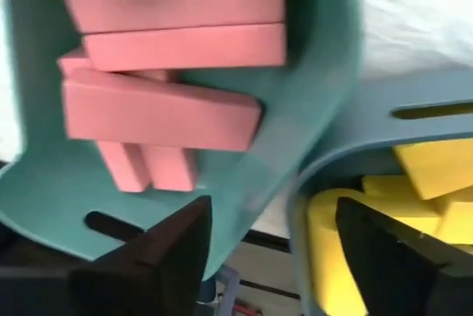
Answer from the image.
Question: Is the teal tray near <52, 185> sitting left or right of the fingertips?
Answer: Left.

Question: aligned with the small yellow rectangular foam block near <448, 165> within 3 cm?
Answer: No.

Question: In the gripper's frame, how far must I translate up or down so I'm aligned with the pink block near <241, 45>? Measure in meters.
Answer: Up: 0.058 m.

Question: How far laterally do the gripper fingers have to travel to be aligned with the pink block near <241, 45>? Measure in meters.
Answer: Left: 0.014 m.

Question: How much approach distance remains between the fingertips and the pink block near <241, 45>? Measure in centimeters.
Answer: 0.9 cm.

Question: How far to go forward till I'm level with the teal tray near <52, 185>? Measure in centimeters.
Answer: 2.2 cm.

